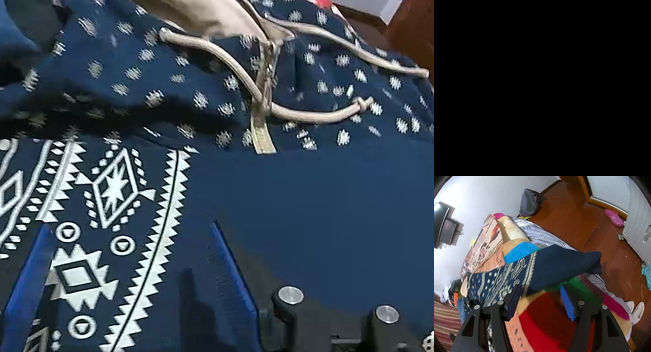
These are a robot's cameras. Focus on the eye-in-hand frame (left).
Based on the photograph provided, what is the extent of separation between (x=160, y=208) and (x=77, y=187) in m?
0.047

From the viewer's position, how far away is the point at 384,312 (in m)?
0.079

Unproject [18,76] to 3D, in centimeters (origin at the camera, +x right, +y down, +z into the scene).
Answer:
(-11.0, -5.6, 16.3)

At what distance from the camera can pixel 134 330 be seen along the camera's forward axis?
0.465 ft

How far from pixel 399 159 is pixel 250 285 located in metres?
0.189

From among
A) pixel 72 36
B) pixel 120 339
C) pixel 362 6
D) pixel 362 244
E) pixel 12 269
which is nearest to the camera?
pixel 12 269

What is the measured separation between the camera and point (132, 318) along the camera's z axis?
5.72 inches

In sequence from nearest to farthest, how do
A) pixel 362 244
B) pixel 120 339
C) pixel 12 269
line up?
pixel 12 269
pixel 120 339
pixel 362 244

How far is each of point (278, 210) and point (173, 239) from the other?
0.063m

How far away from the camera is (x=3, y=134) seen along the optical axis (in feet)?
0.568

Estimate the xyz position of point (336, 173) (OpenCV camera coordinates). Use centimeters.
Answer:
(7.8, -0.1, 21.5)

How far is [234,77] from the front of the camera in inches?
8.42

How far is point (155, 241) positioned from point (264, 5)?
22.3 centimetres

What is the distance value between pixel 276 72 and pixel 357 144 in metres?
0.077

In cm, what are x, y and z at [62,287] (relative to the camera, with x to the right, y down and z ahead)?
(-7.1, 5.6, 14.8)

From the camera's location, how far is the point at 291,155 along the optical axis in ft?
0.742

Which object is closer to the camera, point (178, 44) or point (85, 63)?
point (85, 63)

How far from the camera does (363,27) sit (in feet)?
6.379

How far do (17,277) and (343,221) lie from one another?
16.9 centimetres

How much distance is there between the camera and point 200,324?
5.96 inches

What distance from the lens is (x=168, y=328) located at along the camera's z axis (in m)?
0.147

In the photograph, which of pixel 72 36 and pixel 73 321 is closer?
pixel 73 321

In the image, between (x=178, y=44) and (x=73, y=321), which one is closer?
(x=73, y=321)
